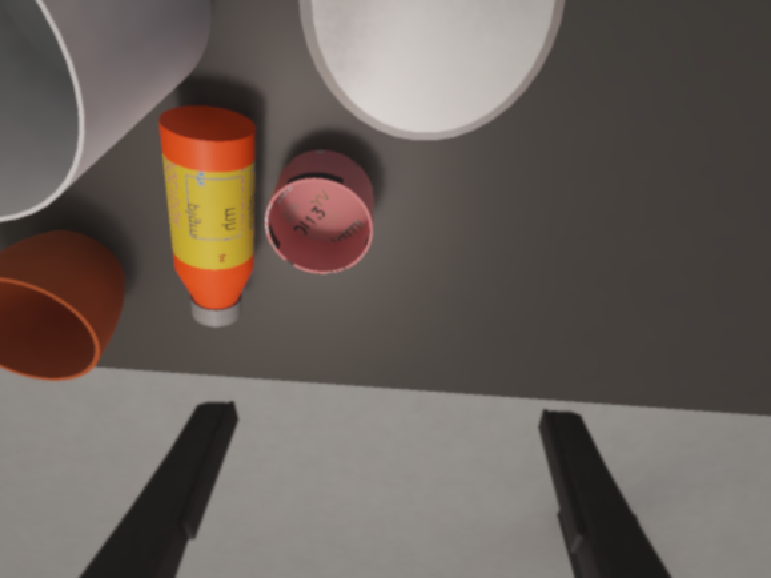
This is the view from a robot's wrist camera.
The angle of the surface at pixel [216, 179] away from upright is 68°.
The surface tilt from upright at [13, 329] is 5°.
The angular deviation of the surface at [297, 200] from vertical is 90°.
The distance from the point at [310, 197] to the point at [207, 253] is 7 cm.
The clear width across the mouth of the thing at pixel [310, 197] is 5 cm.
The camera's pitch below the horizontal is 53°.
